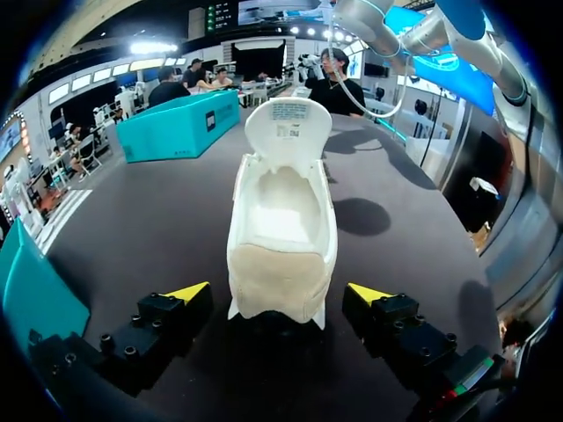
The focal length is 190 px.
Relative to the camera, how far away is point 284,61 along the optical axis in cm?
417.2

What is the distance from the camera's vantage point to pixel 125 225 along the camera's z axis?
9.78 inches

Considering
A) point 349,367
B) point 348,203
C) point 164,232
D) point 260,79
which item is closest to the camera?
point 349,367

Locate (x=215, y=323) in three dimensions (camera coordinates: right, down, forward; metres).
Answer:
(-0.065, 0.109, 0.158)

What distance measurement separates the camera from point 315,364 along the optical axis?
12.9 centimetres

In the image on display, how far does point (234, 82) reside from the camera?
3018 millimetres

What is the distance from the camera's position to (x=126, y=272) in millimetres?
185

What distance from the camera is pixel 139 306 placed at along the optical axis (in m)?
0.059

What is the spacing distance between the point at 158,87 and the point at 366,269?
7.302ft

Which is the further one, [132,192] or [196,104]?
[196,104]

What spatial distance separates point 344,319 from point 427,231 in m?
0.227

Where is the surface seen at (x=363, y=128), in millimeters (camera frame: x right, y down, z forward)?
(365, -376, 684)

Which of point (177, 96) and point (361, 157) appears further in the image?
point (177, 96)

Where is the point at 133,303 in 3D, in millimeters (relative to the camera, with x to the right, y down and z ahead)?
(-178, 108, 155)

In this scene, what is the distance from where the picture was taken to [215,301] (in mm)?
176

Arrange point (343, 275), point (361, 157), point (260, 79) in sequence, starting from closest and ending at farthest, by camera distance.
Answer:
point (343, 275) < point (361, 157) < point (260, 79)

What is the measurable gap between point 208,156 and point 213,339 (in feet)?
1.354

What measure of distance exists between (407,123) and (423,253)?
4195 mm

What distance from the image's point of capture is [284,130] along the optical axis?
0.151m

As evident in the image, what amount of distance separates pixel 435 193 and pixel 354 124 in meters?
0.526

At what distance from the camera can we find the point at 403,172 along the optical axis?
401 mm

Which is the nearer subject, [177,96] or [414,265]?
[414,265]

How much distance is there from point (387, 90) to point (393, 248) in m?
5.401
